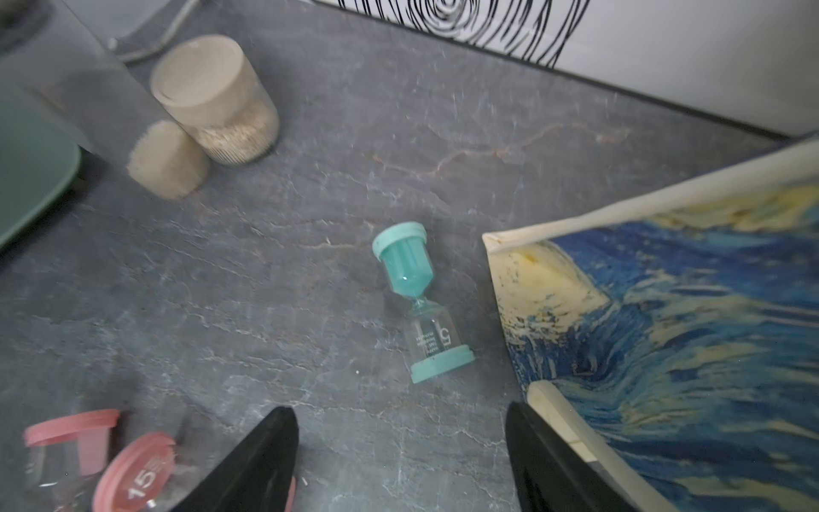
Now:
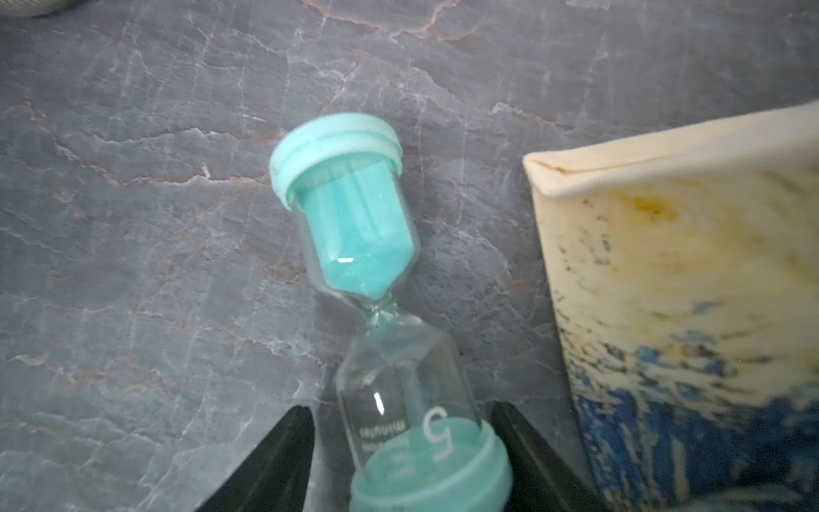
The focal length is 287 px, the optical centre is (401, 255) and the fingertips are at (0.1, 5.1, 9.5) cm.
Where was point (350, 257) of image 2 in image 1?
[407, 277]
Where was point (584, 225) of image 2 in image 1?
[508, 266]
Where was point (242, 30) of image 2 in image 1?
[343, 172]
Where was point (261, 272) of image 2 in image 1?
[356, 289]
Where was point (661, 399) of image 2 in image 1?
[537, 336]
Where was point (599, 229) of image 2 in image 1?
[514, 267]
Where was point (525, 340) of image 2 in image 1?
[485, 320]
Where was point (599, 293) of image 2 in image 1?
[514, 295]
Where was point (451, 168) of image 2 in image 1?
[448, 239]
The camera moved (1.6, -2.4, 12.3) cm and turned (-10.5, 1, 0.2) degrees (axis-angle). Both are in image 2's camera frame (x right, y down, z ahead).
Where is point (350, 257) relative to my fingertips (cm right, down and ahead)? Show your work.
In image 1: (407, 277)
Lens distortion: small
Corrected for the turn = (407, 277) rotated by (10.5, -1, -0.2) degrees = (402, 224)
Disparity in x = 402 - 350 = 52 px
Pixels from centre = 402 - 401 = 1 px
Depth = (focal length * move right - pixels from centre * move ahead) / disparity = (287 * 1.6 - 1 * 12.3) / 52 = (459.2 - 12.3) / 52 = 446.9 / 52 = 8.6 cm
Right of the camera = (x - centre x) * depth / focal length = (350 - 401) * 8.6 / 287 = -1.5 cm
Down from the camera = (y - centre y) * depth / focal length = (257 - 255) * 8.6 / 287 = 0.1 cm
Offset = (right, down, depth) - fingertips = (-1.5, 0.1, 8.6) - (0.1, 5.1, 9.5) = (-1.6, -5.0, -0.9) cm
Between the fingers? no
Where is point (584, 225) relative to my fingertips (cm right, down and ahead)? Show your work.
In image 1: (508, 266)
Lens distortion: small
Corrected for the turn = (508, 266) rotated by (10.5, -1, -0.2) degrees = (503, 213)
Disparity in x = 503 - 584 = -81 px
Pixels from centre = 503 - 401 = 102 px
Depth = (focal length * move right - pixels from centre * move ahead) / disparity = (287 * 1.6 - 102 * 12.3) / (-81) = (459.2 - 1254.6) / (-81) = -795.4 / (-81) = 9.8 cm
Right of the camera = (x - centre x) * depth / focal length = (584 - 401) * 9.8 / 287 = 6.2 cm
Down from the camera = (y - centre y) * depth / focal length = (225 - 255) * 9.8 / 287 = -1.0 cm
Offset = (right, down, depth) - fingertips = (6.2, -1.0, 9.8) - (0.1, 5.1, 9.5) = (6.1, -6.1, 0.3) cm
Between the fingers? no
